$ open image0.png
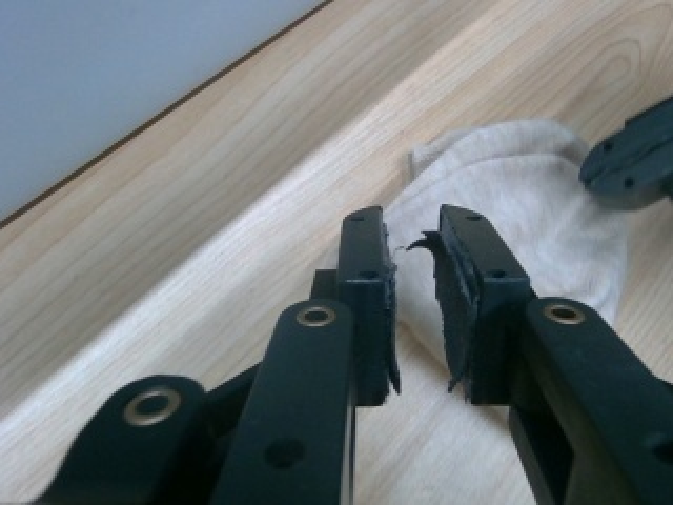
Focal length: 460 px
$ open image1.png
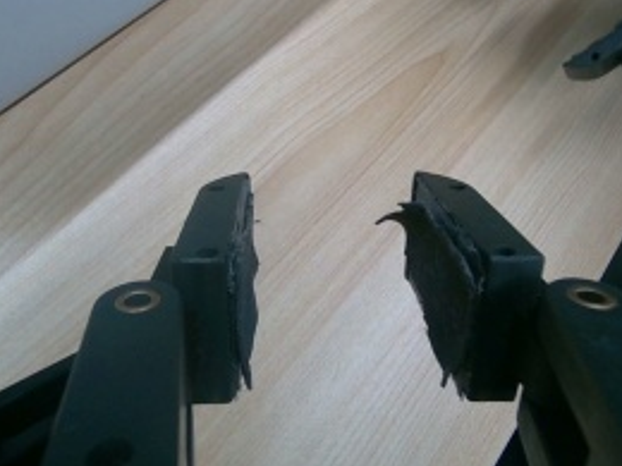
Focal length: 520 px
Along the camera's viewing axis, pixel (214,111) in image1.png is 20.6 centimeters out.
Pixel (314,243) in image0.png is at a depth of 15.5 centimeters.
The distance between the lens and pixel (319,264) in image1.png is 20.0 centimeters.
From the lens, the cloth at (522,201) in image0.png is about 14.9 centimeters away.
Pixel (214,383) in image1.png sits 8.3 centimeters from the camera.
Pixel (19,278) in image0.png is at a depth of 14.2 centimeters.
